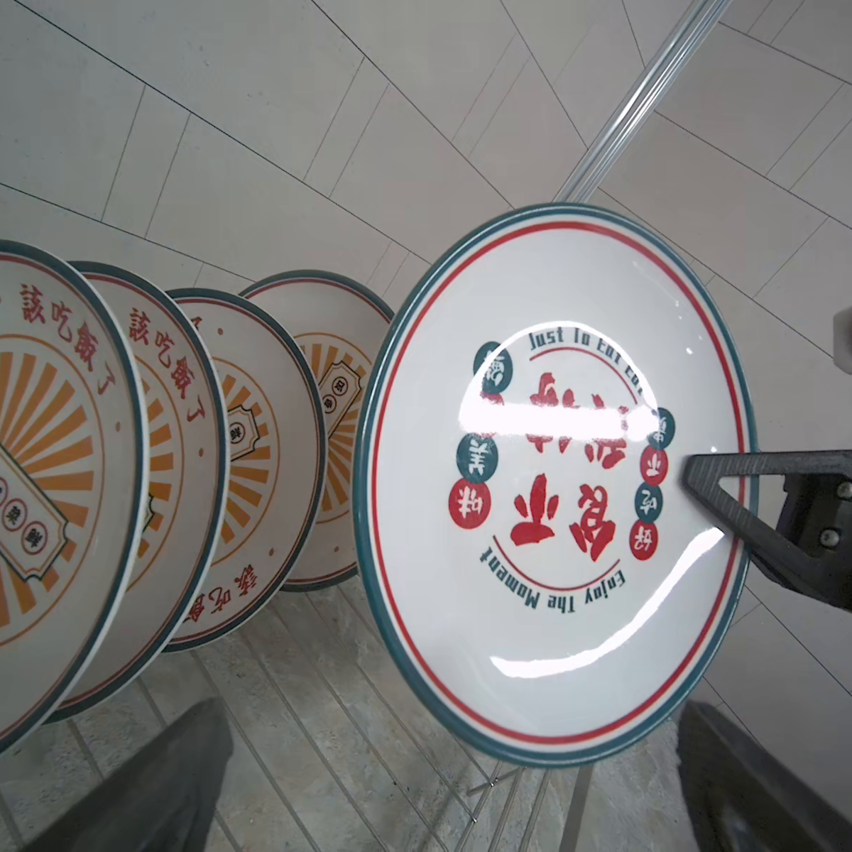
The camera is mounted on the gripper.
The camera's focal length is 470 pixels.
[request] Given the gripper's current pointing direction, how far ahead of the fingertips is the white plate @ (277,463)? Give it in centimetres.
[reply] 16.2
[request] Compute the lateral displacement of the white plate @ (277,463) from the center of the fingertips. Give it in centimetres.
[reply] 8.9 left
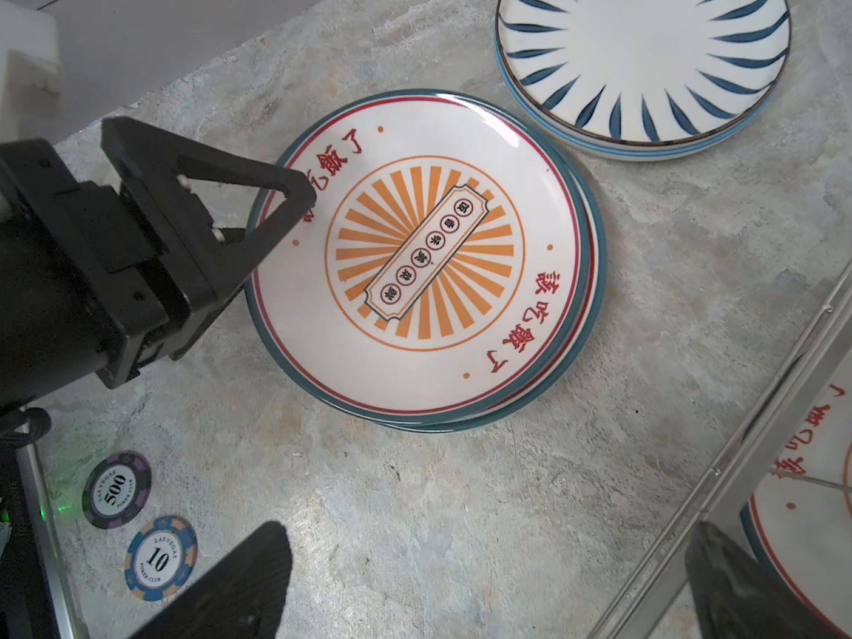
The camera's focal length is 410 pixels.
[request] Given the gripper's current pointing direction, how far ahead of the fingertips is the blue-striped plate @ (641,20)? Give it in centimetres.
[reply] 30.1
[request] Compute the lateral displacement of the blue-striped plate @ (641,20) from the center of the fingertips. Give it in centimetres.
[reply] 12.7 right
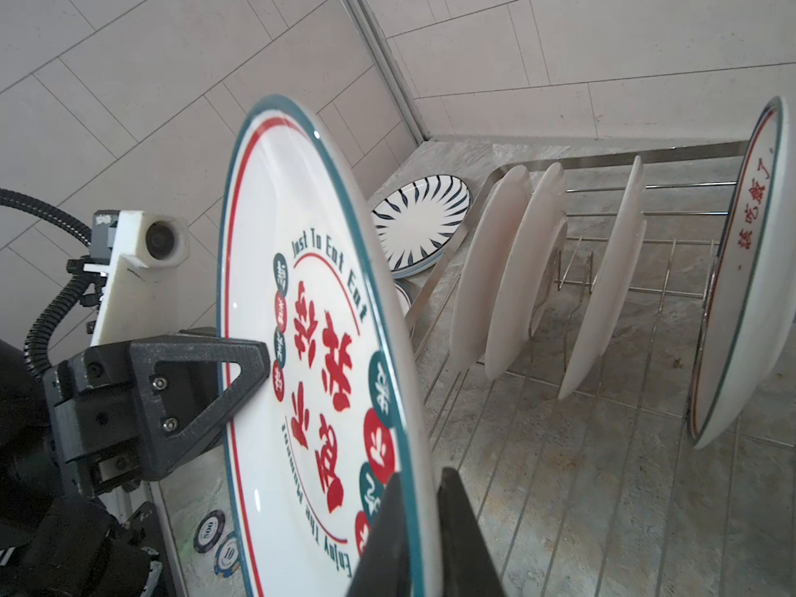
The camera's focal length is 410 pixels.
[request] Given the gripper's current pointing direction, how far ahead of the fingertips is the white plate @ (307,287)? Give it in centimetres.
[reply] 7.1
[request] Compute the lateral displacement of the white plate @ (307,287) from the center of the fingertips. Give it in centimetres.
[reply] 3.8 left
